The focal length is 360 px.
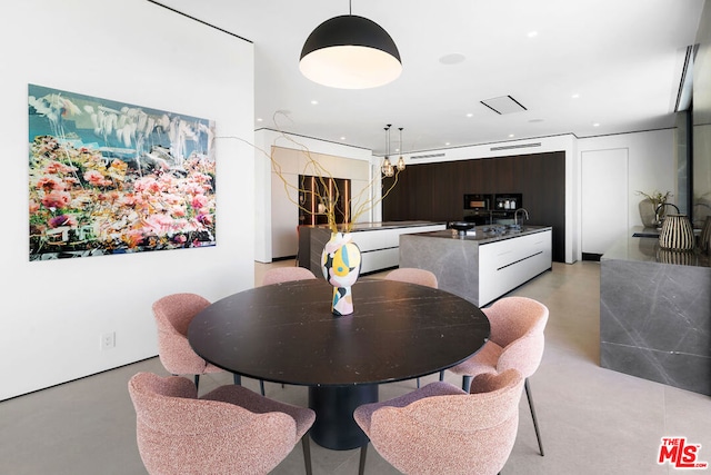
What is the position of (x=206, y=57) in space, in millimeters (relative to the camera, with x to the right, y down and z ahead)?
(-1344, -1619, 3242)

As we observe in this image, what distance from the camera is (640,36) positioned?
3.51m

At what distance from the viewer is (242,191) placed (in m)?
3.55

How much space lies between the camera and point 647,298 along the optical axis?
106 inches

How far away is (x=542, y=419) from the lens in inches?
85.7

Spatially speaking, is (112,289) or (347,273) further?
(112,289)

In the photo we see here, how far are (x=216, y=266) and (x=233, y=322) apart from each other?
189cm

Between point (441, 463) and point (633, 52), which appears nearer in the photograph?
point (441, 463)

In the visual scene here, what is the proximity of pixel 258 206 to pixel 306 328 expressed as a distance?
625 centimetres

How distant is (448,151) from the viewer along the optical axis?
980 cm

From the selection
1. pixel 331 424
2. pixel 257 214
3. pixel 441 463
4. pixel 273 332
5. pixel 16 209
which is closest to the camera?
pixel 441 463

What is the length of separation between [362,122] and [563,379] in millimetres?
5535

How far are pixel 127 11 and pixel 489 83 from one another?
13.4 feet

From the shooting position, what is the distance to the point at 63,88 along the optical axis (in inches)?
98.0

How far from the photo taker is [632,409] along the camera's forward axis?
228cm

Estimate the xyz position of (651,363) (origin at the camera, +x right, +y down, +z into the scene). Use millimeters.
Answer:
(2192, 929, 2668)

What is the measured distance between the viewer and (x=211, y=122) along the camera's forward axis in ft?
10.7

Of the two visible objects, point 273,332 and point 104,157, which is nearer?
point 273,332

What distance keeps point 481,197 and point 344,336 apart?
8.62m

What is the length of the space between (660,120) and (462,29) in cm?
583

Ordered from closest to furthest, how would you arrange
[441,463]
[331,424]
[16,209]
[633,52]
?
[441,463]
[331,424]
[16,209]
[633,52]

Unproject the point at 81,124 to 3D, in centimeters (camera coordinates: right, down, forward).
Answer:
(-194, -80, 255)

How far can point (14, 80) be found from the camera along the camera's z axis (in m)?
2.29
